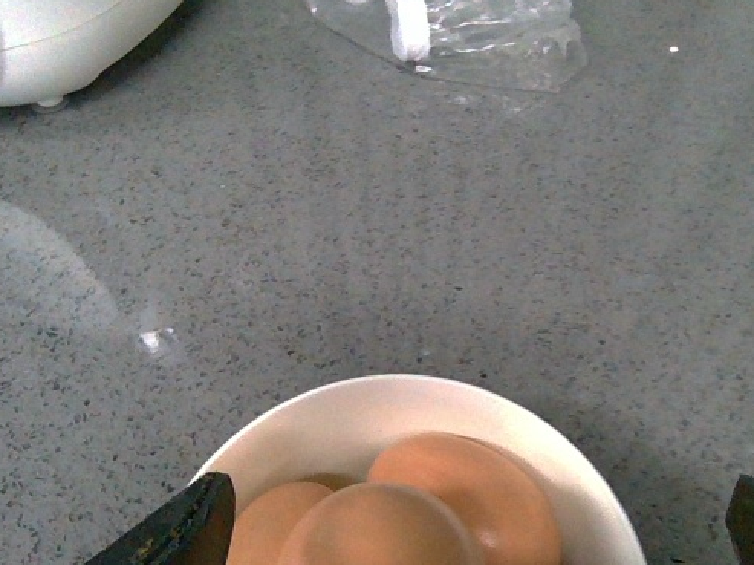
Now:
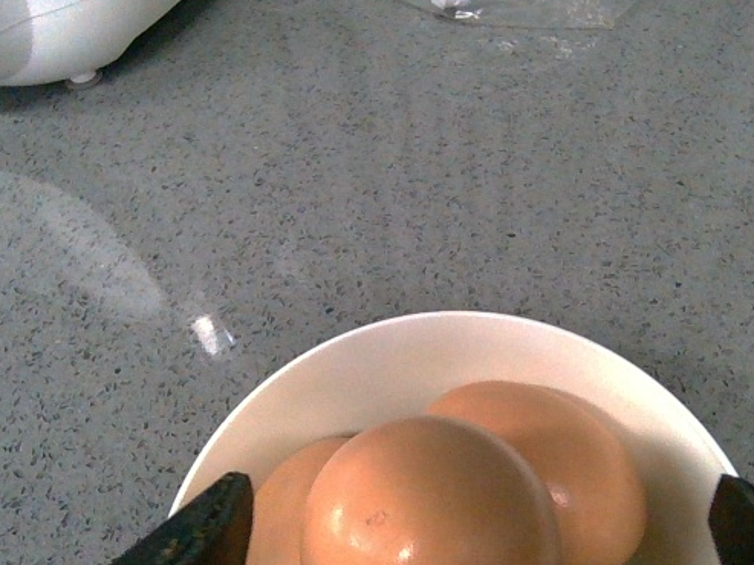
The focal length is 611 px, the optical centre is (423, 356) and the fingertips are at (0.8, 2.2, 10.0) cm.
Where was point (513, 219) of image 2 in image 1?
[460, 273]
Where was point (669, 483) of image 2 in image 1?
[580, 528]
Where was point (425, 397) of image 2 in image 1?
[378, 444]
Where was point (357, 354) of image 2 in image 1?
[319, 410]
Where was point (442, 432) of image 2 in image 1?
[395, 503]
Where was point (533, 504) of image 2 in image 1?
[466, 560]
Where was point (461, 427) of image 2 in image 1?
[409, 496]
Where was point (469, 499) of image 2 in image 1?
[415, 560]
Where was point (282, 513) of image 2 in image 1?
[251, 553]
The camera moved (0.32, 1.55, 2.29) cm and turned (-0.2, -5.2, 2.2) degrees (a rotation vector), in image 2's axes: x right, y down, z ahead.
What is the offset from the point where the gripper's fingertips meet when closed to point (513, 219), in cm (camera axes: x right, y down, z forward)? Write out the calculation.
Same point in image 1: (460, 273)
Lens distortion: small
With the camera's turn undone = (460, 273) rotated by (0.2, 5.2, -2.2) degrees = (513, 268)
Shift in y = 268 - 219 = 49 px
Pixels from centre = 268 - 356 = -88 px
Depth = (focal length × move down - pixels from centre × move ahead) / shift = (611 × 1.55 - (-88) × 2.29) / 49 = (947.05 - (-201.52)) / 49 = 1148.57 / 49 = 23.4 cm
Right of the camera = (x - centre x) × depth / focal length = (513 - 423) × 23.4 / 611 = 3.4 cm
Down from the camera = (y - centre y) × depth / focal length = (219 - 356) × 23.4 / 611 = -5.2 cm
From the fingertips = (right, down, depth) - fingertips = (3.4, -5.2, 23.4) - (0.8, 2.2, 10.0) = (2.6, -7.4, 13.4) cm
Is that point where the fingertips would close? no
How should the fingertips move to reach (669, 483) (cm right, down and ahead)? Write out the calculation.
Same point in image 1: (580, 528)
Lens distortion: small
With the camera's turn undone = (580, 528) rotated by (0.2, 5.2, -2.2) degrees = (647, 523)
Shift in y = 523 - 483 = 40 px
Pixels from centre = 523 - 356 = 167 px
Depth = (focal length × move down - pixels from centre × move ahead) / shift = (611 × 1.55 - 167 × 2.29) / 40 = (947.05 - 382.43) / 40 = 564.62 / 40 = 14.1 cm
Right of the camera = (x - centre x) × depth / focal length = (669 - 423) × 14.1 / 611 = 5.7 cm
Down from the camera = (y - centre y) × depth / focal length = (483 - 356) × 14.1 / 611 = 2.9 cm
From the fingertips = (right, down, depth) - fingertips = (5.7, 2.9, 14.1) - (0.8, 2.2, 10.0) = (4.9, 0.7, 4.1) cm
Is that point where the fingertips would close? no
